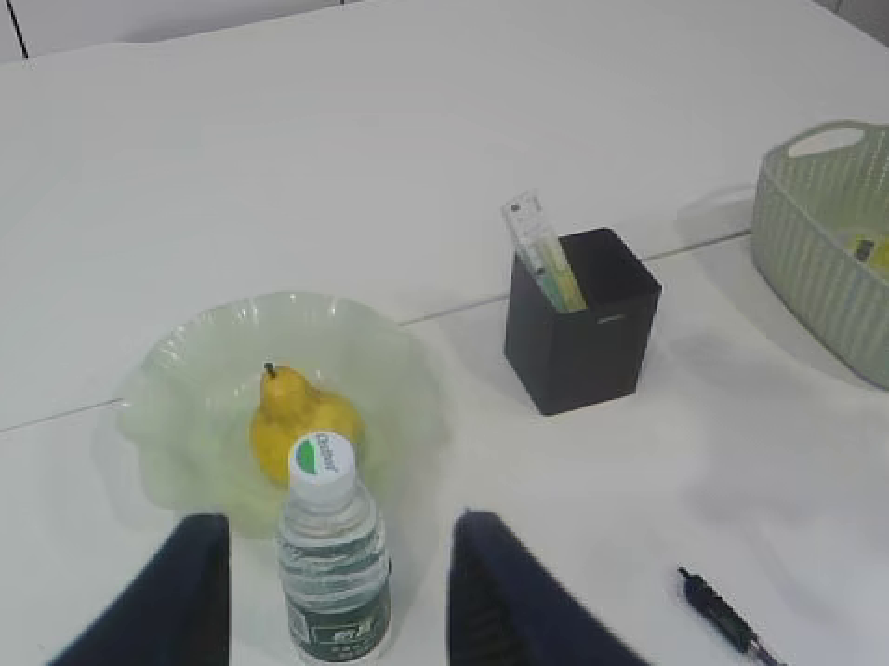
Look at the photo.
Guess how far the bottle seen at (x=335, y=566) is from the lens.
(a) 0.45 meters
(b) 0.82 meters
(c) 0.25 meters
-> a
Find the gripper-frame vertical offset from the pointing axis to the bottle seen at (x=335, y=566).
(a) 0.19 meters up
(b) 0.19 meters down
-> b
